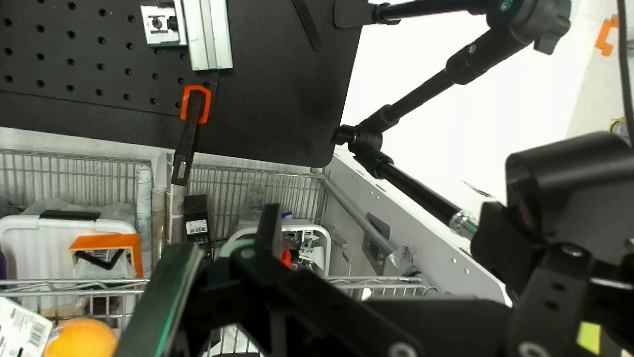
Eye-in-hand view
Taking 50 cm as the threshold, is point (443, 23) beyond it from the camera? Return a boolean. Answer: true
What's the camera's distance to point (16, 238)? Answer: 82.5 cm
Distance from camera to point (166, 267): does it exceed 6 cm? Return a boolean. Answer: true
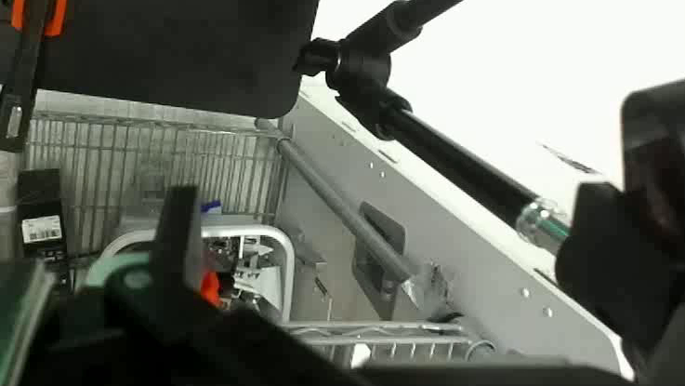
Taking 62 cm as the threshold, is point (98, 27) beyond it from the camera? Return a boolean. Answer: false
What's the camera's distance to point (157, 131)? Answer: 108.9 cm
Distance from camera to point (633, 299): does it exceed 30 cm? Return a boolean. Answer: false
